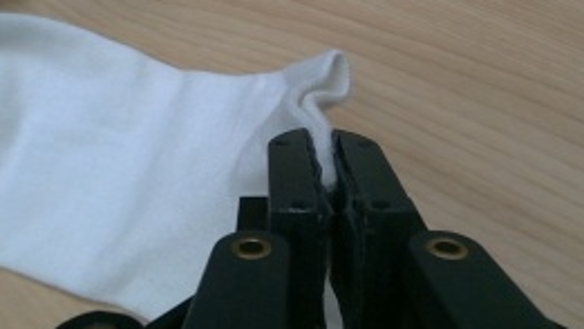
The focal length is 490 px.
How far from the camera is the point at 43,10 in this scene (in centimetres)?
19.5

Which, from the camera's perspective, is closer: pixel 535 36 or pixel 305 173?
pixel 305 173

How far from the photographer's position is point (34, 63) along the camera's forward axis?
0.528ft

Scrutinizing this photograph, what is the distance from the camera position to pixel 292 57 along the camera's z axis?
0.572 feet

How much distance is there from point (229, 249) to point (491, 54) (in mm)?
136

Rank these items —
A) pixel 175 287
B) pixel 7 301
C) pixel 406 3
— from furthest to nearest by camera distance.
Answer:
1. pixel 406 3
2. pixel 7 301
3. pixel 175 287

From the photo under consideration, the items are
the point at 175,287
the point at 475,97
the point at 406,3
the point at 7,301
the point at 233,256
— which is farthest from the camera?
the point at 406,3

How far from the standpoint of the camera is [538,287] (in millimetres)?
130

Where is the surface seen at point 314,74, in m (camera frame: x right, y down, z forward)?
(0.006, -0.024, 0.129)

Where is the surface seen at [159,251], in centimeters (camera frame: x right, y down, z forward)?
(-3.2, 2.1, 11.9)

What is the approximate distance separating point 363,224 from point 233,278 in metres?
0.02

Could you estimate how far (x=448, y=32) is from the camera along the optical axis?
0.577 ft

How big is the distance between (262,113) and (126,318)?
3.51 inches

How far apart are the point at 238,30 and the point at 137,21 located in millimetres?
42

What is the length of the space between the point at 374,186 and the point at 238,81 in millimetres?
88

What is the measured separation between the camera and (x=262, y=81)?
15.3 centimetres

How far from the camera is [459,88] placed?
163 millimetres

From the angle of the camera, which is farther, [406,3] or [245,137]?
[406,3]

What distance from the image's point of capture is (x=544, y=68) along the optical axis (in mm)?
165

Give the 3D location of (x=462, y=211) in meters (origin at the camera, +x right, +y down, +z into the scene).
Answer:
(0.049, 0.013, 0.142)

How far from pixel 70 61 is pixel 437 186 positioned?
127 millimetres

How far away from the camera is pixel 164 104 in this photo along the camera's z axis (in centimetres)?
15.5
